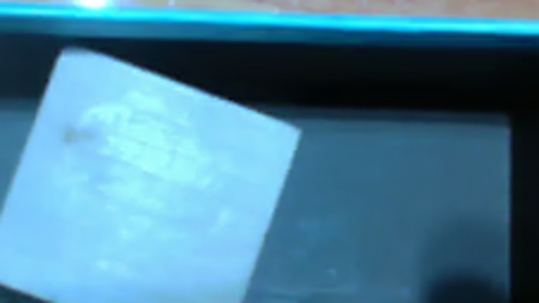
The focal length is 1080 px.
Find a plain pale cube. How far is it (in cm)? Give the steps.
Pixel: (153, 168)
Edges: (22, 159), (260, 246)
Size in pixels = √((260 - 22)² + (246 - 159)²) = 253 px
Physical size ≈ 4.8 cm
Depth = focal length × physical size / size in pixels = 1080 × 4.8 / 253 = 20.5 cm
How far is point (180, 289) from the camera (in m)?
0.20
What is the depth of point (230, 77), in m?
0.24
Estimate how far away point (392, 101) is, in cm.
26.1
